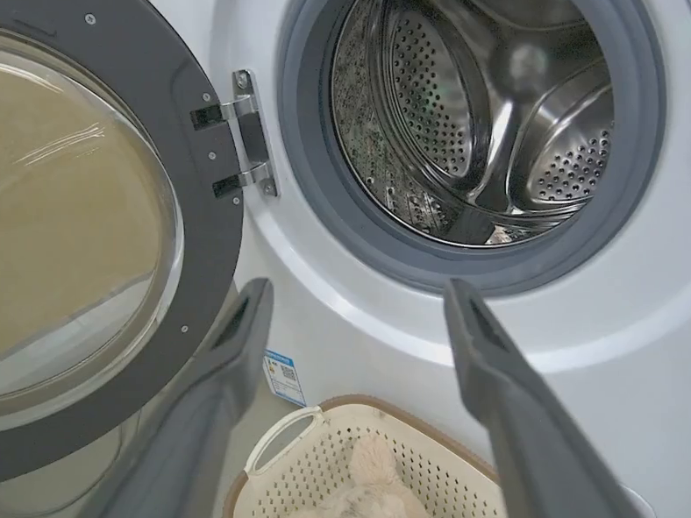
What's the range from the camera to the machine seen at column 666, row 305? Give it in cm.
32.9 cm
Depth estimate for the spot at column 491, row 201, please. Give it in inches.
30.6 in
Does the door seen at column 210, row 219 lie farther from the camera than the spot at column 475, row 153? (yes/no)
No
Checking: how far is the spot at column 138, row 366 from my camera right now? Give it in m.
0.443 m
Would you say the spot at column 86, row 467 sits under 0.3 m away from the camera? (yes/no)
No
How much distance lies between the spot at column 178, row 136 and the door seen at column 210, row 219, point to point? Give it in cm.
9.0 cm
